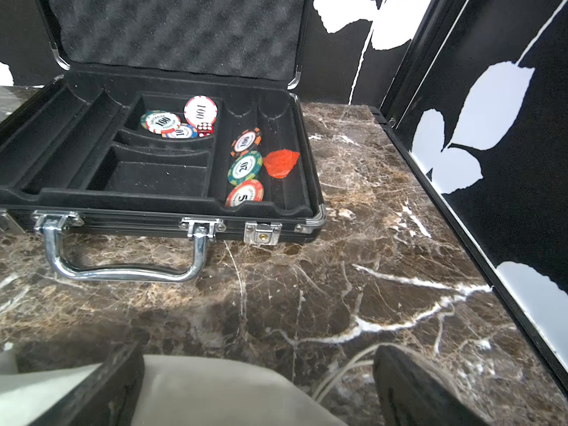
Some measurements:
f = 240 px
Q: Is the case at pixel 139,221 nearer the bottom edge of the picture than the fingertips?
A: no
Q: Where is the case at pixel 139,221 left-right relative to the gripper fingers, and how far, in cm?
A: left: 8.9
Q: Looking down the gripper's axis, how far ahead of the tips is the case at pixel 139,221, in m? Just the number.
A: 0.098
